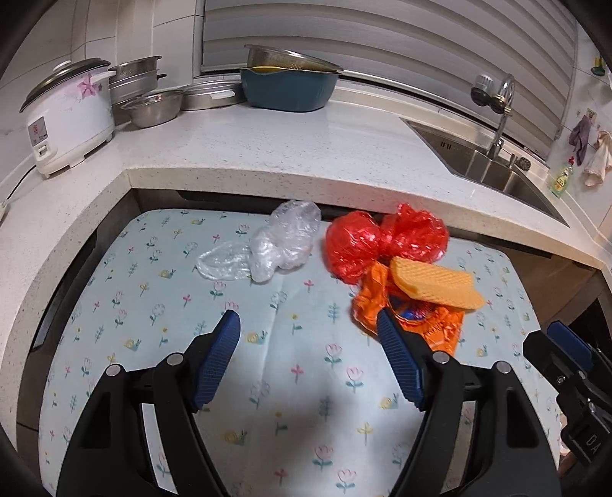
How far back from the lens is the orange wrapper @ (439, 328) (centimeters)? Leave out the unit.
=> 19.9
How far back from the lens is the point at (235, 82) (centimeters)? Leave out the unit.
=> 51.0
How far back from the lens is the red bag @ (377, 238) (centimeters)? Leave out the unit.
=> 25.3
How far back from the lens is the flowered table @ (114, 306) (centimeters)? Leave out the unit.
=> 20.2
How far back from the lens is the point at (293, 387) (centimeters)? Leave out the unit.
=> 17.5
